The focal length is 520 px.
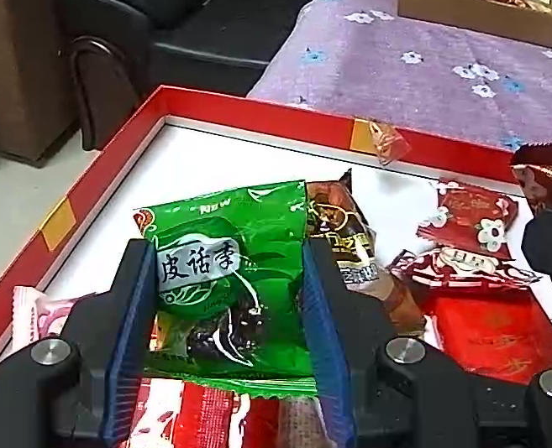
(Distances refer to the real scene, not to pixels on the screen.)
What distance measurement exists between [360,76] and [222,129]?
140 millimetres

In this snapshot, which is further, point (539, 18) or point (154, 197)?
point (539, 18)

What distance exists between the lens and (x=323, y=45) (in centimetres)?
42.5

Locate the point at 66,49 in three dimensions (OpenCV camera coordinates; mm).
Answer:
(-586, -477, 1307)

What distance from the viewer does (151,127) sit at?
1.013ft

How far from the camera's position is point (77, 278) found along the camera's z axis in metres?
0.240

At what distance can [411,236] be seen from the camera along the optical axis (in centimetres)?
27.6

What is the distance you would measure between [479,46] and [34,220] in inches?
47.69

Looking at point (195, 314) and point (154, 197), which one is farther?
point (154, 197)

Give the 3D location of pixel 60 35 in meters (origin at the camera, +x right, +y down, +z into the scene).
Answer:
(-0.595, -0.507, 1.275)

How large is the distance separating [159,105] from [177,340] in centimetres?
22.7

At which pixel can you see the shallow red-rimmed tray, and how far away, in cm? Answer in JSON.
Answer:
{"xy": [117, 146], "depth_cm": 27.4}

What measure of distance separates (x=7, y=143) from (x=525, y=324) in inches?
59.24

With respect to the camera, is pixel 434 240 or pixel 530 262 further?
pixel 434 240

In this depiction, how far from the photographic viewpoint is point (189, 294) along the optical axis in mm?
116

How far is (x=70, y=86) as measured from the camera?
1409 millimetres

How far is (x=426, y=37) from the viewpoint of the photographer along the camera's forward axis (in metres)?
0.461

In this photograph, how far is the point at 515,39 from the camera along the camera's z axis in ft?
1.575
